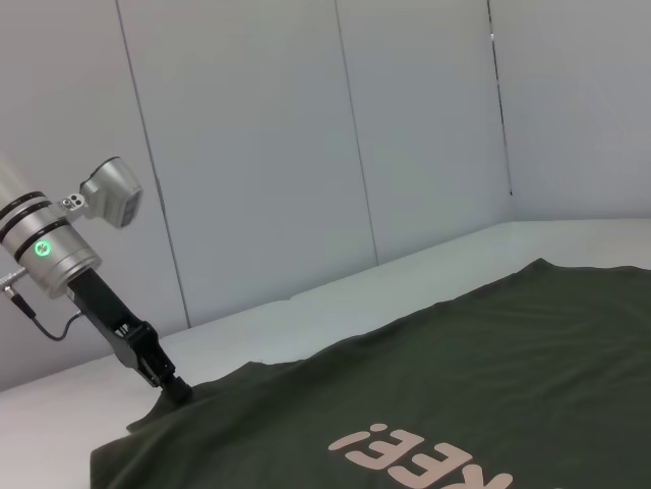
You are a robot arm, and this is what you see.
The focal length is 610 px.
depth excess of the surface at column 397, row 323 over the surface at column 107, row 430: 5.1 inches.
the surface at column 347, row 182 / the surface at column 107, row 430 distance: 26.7 inches.
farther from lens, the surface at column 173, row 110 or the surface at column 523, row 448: The surface at column 173, row 110.
